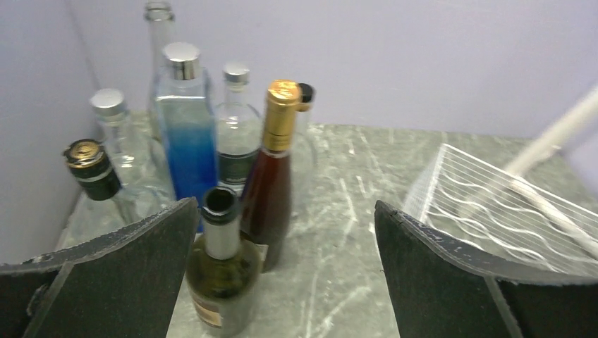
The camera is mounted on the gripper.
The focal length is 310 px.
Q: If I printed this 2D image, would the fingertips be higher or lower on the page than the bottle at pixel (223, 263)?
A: The fingertips are higher in the 2D image.
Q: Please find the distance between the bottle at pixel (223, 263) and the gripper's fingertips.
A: Around 5.5 inches, I'd say.
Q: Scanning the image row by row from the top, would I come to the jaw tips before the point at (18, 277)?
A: Yes.
